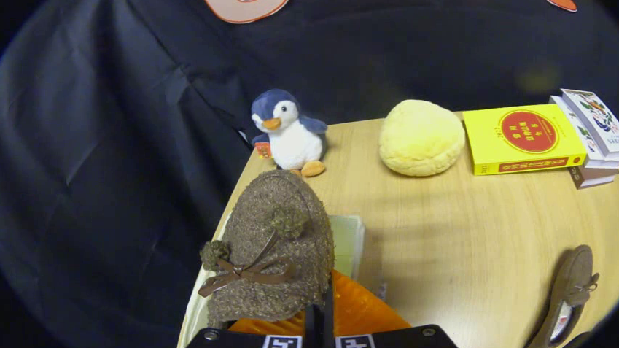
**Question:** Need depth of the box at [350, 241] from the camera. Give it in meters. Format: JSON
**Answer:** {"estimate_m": 0.229}

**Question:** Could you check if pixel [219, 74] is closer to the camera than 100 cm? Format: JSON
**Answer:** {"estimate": true}

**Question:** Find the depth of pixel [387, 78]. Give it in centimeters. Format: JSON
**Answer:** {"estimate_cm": 58.7}

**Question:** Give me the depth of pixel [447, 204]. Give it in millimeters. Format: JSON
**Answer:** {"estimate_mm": 381}

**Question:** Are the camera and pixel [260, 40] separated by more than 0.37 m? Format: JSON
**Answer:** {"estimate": true}

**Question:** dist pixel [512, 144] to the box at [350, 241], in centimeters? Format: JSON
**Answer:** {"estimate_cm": 40.0}

